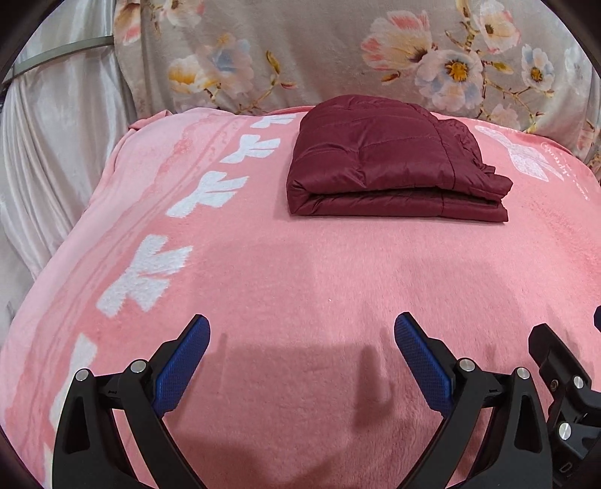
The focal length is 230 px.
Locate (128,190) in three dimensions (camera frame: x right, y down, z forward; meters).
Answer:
(-0.334, -0.119, 0.348)

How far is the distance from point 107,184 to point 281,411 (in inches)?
22.72

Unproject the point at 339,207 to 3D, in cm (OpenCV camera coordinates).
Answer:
(3.5, -4.2, 21.3)

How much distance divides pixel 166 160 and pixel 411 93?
1.973 feet

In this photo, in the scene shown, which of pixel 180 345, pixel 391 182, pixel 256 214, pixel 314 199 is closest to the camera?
pixel 180 345

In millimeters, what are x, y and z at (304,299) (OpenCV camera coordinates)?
(2, 33, 159)

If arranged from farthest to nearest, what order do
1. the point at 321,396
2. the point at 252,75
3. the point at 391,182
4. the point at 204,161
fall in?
1. the point at 252,75
2. the point at 204,161
3. the point at 391,182
4. the point at 321,396

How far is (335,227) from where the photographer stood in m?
0.212

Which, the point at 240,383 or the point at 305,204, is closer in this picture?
the point at 240,383

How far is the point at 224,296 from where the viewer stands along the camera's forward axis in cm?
16.8

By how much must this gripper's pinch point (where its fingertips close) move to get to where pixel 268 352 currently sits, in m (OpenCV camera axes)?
(-0.020, 0.027, 0.003)

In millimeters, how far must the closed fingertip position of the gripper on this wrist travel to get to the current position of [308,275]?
49

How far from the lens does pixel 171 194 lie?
0.315 meters

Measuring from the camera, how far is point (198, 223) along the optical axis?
247 millimetres

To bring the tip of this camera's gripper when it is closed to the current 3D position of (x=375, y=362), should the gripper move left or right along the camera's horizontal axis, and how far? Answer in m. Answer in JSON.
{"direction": "right", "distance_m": 0.043}

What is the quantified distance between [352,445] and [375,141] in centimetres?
24.9

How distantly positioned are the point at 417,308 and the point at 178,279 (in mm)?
193

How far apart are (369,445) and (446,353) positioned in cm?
6.7

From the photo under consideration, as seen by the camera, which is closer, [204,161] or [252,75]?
[204,161]

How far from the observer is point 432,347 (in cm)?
7.7

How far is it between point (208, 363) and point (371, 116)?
0.978 ft

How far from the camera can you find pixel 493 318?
12.1 centimetres

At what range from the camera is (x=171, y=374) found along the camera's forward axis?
0.226 ft

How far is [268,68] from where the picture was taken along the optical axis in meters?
0.447

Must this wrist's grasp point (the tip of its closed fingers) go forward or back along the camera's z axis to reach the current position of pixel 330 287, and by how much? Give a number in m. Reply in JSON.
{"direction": "forward", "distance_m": 0.034}

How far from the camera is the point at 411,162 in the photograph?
180 millimetres

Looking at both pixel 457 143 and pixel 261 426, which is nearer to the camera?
pixel 261 426
